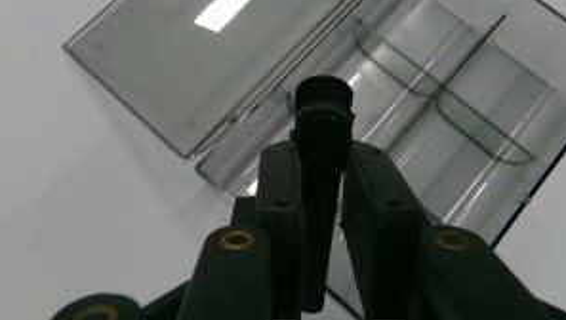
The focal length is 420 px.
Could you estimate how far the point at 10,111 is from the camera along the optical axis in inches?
9.34

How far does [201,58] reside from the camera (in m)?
0.247

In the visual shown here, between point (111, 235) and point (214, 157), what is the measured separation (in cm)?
6.9

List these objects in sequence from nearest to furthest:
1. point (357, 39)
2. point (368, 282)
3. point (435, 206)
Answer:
point (368, 282), point (435, 206), point (357, 39)

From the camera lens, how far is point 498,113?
0.241 m

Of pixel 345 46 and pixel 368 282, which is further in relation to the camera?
pixel 345 46

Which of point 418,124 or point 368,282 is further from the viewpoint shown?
point 418,124

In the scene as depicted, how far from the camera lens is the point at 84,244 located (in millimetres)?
221

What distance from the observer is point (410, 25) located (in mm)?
251

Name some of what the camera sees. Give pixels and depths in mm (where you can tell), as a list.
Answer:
- lid (206, 29): 251 mm
- box (483, 103): 242 mm
- slim black peg (323, 128)

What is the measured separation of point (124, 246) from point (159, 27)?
131 mm

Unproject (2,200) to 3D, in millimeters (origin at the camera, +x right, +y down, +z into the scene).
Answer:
(-155, 23, 226)

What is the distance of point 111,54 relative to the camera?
0.246 meters

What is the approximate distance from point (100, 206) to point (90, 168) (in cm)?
2.3

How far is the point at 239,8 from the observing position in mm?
254

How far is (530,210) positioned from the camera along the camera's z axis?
0.753ft

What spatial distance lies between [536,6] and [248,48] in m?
0.157

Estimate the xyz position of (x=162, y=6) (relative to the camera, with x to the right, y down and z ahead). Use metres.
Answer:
(-0.075, -0.095, 0.253)
